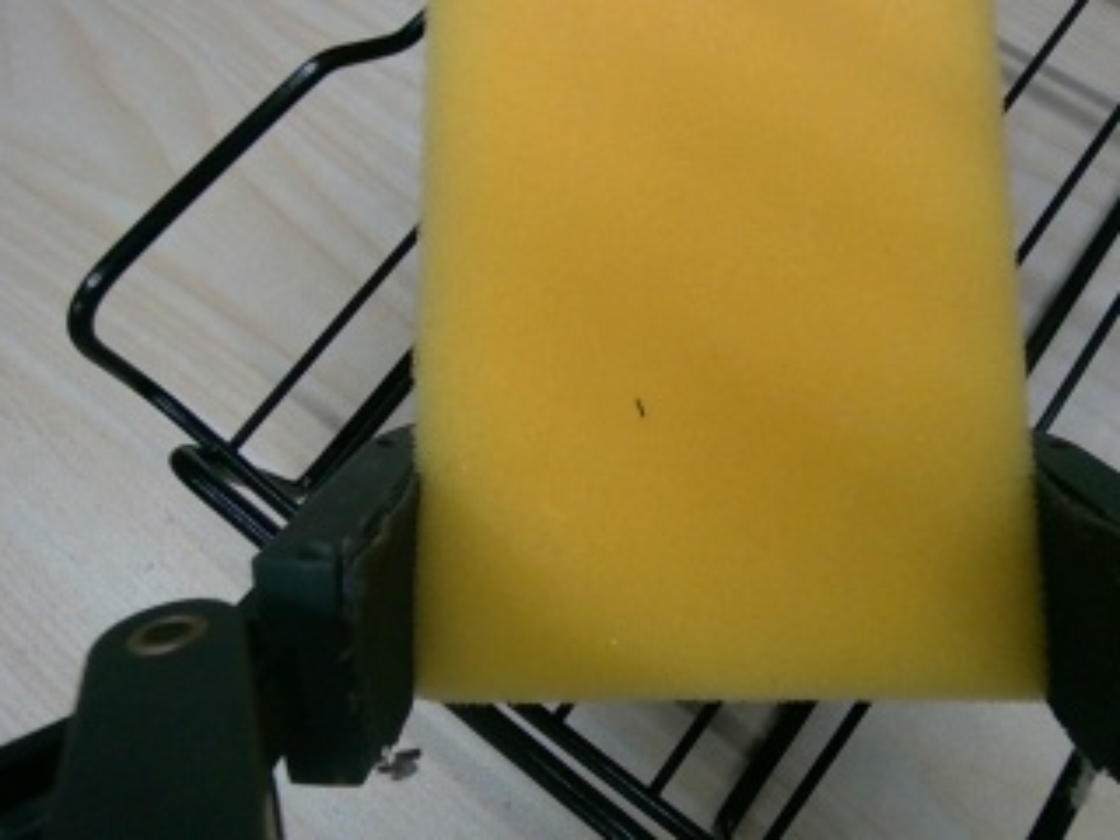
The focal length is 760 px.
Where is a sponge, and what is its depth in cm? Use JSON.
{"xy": [722, 435], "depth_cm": 8.3}
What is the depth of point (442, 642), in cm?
8.2
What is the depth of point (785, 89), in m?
0.087
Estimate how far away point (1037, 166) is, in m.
0.175
